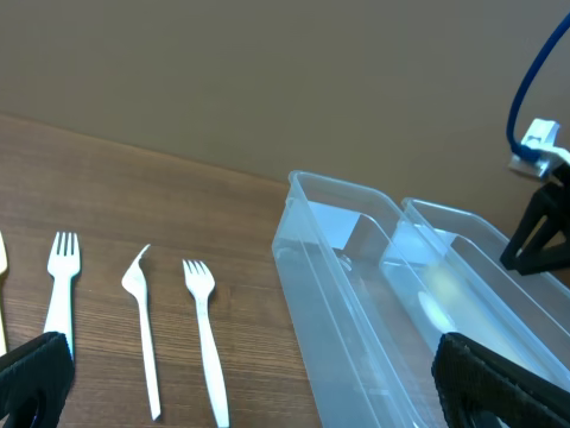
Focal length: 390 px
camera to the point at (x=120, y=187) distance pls 471 mm.
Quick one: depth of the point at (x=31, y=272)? 308 mm.
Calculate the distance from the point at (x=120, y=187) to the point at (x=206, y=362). 271 mm.
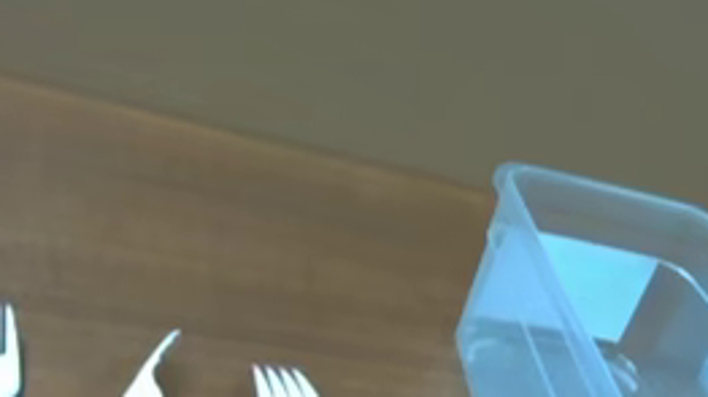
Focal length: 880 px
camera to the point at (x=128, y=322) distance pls 407 mm.
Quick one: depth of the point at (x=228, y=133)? 619 mm.
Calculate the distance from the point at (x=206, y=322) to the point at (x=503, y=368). 143 mm.
